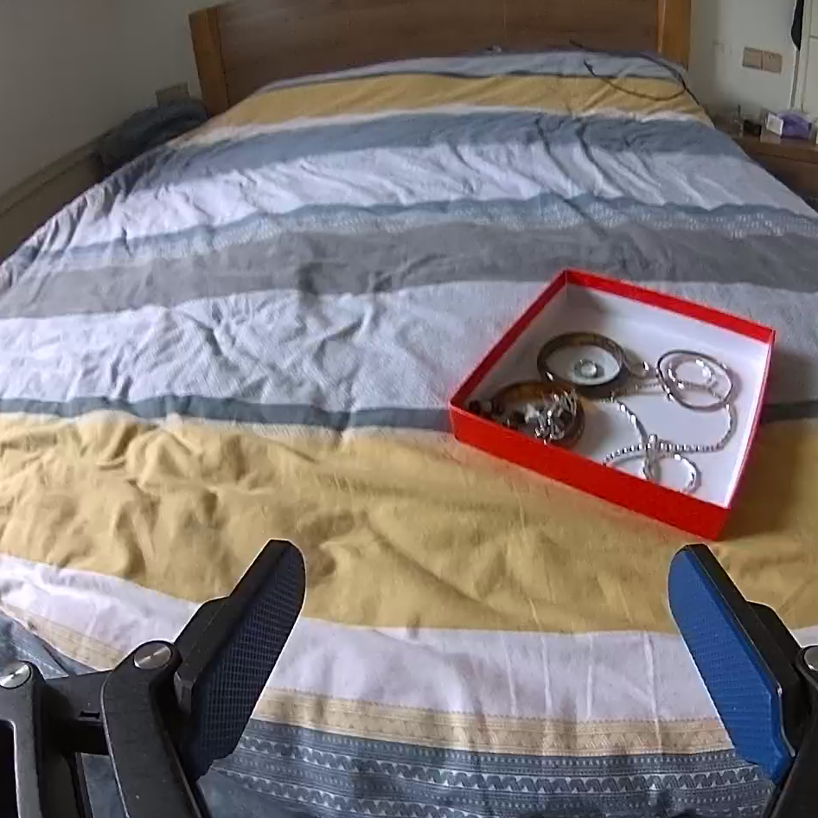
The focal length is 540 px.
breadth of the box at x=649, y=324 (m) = 0.22
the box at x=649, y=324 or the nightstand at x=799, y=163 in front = box
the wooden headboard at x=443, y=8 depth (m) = 1.47
